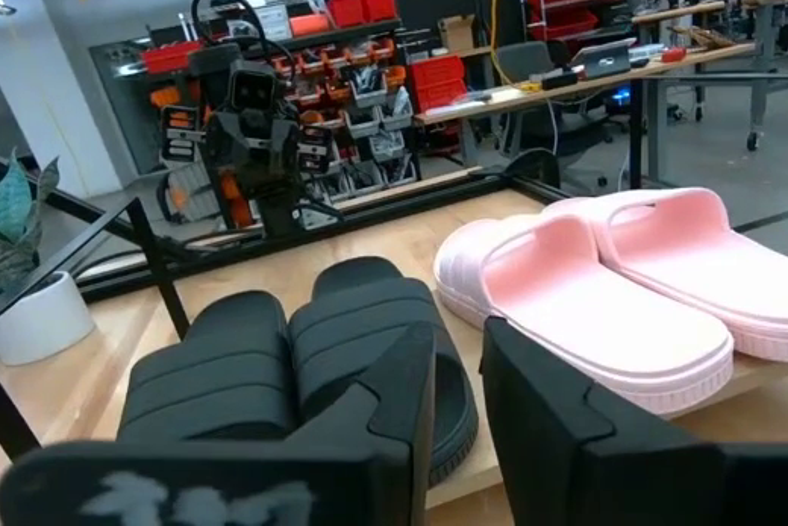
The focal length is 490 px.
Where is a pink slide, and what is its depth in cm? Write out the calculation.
Pixel: (519, 270)
Edge pixels: (453, 235), (731, 370)
Apparent size = √((731 - 453)² + (370 - 235)²) = 309 px
True size ≈ 20.5 cm
Distance from the camera = focal length × true size / apparent size = 490 × 20.5 / 309 = 32.5 cm
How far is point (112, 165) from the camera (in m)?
5.143
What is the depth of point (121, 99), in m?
4.972
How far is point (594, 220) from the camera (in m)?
0.350
